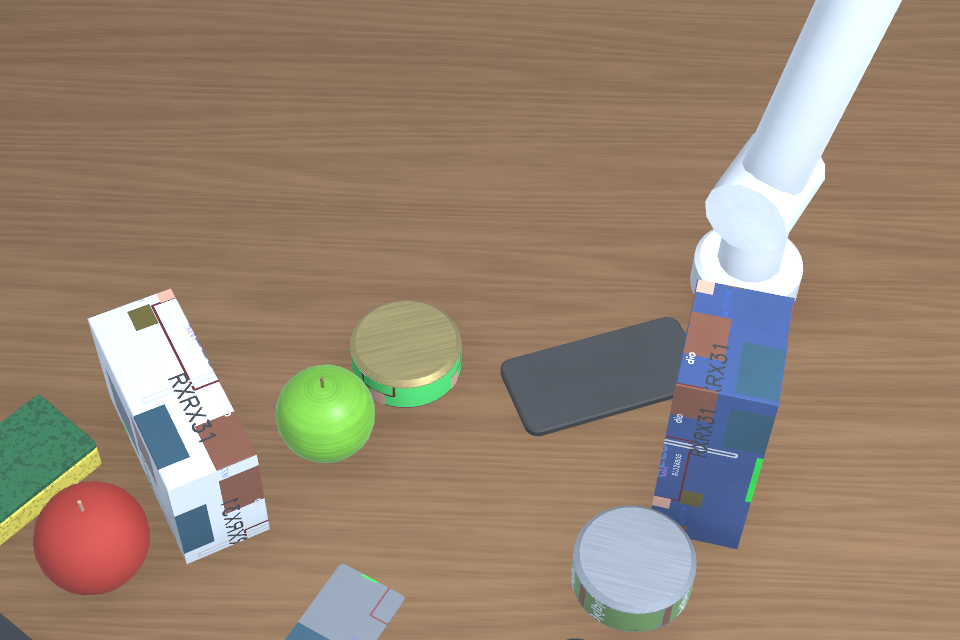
The camera is separated from the can located at 406,353 by 45 in.
The can located at 406,353 lies at a distance from the box located at 722,409 of about 11 in.
The can located at 406,353 measures 3 in across.
